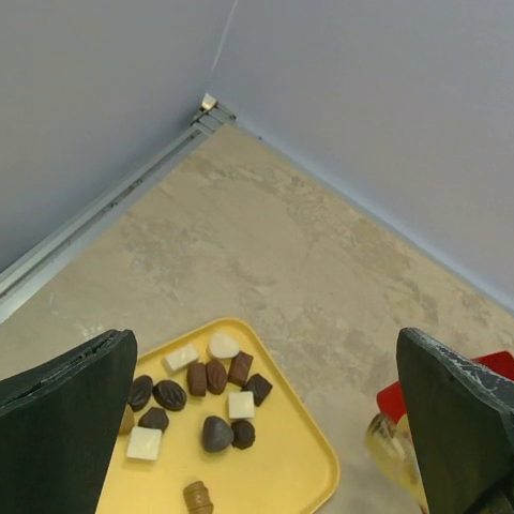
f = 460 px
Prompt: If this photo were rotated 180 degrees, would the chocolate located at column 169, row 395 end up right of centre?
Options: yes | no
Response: yes

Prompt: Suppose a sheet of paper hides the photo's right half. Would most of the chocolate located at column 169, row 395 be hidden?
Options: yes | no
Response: no

